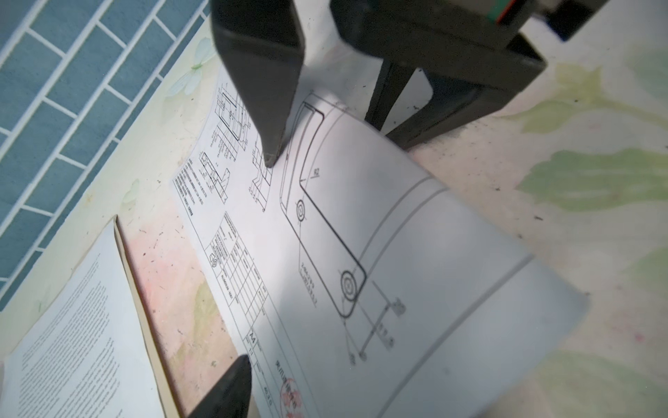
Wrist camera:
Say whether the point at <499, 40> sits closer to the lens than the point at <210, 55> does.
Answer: yes
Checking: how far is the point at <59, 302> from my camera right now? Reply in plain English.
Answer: The point at <59, 302> has a depth from the camera of 27.2 centimeters.
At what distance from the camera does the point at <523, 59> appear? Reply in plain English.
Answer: The depth of the point at <523, 59> is 6.9 centimeters.
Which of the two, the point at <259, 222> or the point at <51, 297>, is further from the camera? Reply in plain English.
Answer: Between the point at <259, 222> and the point at <51, 297>, the more distant from the lens is the point at <51, 297>.
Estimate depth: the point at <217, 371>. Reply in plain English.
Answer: The camera's distance to the point at <217, 371> comes out to 14.4 centimeters.
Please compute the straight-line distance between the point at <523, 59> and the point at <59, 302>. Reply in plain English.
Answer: Between the point at <523, 59> and the point at <59, 302>, the distance is 44.2 centimeters.
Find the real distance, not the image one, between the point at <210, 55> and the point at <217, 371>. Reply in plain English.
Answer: The point at <217, 371> lies at a distance from the point at <210, 55> of about 35.3 centimeters.
